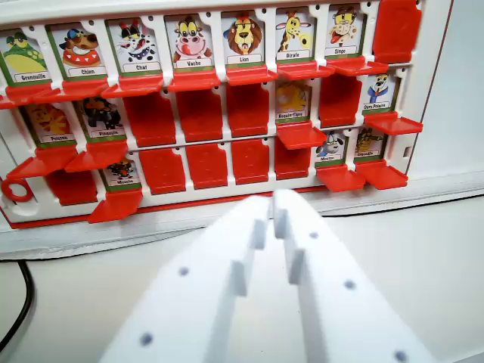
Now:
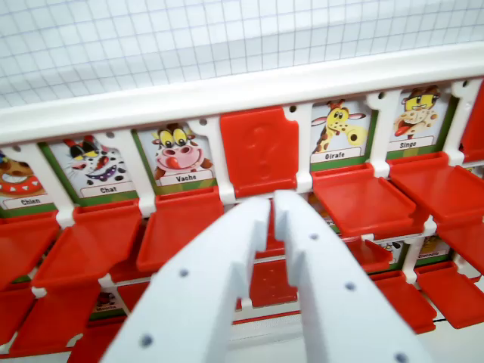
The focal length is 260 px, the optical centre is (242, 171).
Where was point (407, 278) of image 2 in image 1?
[348, 167]
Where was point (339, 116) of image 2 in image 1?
[294, 24]
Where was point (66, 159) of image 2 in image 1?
[118, 39]
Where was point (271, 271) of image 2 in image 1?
[249, 150]
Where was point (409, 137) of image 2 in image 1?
[340, 45]
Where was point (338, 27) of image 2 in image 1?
out of view
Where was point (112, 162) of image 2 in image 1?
[147, 44]
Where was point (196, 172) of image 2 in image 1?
[200, 59]
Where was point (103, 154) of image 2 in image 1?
[142, 37]
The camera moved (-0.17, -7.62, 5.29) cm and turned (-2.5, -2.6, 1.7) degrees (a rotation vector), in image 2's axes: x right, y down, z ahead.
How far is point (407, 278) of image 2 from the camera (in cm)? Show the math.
Match in image 1: (348, 167)
Lens distortion: small
Corrected for the turn = (348, 167) rotated by (2.5, 2.6, -1.7) degrees = (362, 152)
Disparity in y = 152 - 278 = -126 px
Pixels from centre = 152 - 171 = -19 px
Depth = (focal length * move down - pixels from centre * move ahead) / disparity = (260 * (-7.62) - (-19) * 5.29) / (-126) = (-1981.2 - (-100.51)) / (-126) = -1880.69 / (-126) = 14.9 cm
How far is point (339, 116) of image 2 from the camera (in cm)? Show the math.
Match in image 1: (294, 24)
Lens distortion: small
Corrected for the turn = (294, 24) rotated by (2.5, 2.6, -1.7) degrees = (303, 5)
Disparity in y = 5 - 116 = -111 px
Pixels from centre = 5 - 171 = -166 px
Depth = (focal length * move down - pixels from centre * move ahead) / disparity = (260 * (-7.62) - (-166) * 5.29) / (-111) = (-1981.2 - (-878.14)) / (-111) = -1103.06 / (-111) = 9.9 cm
